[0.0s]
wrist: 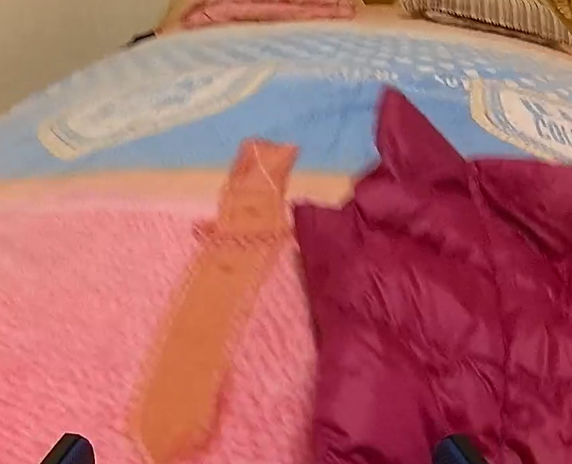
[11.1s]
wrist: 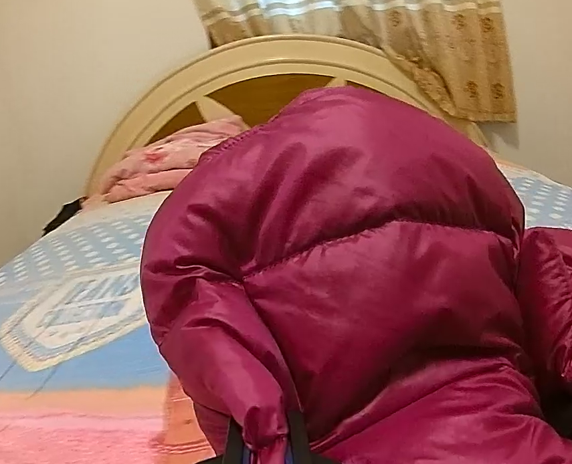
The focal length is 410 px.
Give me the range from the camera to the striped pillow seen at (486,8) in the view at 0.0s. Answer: Maybe 1.158 m.
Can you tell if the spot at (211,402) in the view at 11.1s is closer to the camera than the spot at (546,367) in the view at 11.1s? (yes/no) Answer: yes
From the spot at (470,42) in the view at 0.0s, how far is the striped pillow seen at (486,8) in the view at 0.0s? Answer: It's about 0.426 m.
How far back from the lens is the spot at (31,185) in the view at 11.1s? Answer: 1.984 m, roughly.
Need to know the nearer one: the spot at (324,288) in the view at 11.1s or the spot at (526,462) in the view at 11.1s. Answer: the spot at (526,462) in the view at 11.1s
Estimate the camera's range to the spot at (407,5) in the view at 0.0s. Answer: I'd estimate 1.261 m.
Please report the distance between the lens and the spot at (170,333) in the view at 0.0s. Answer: Depth: 0.182 m.
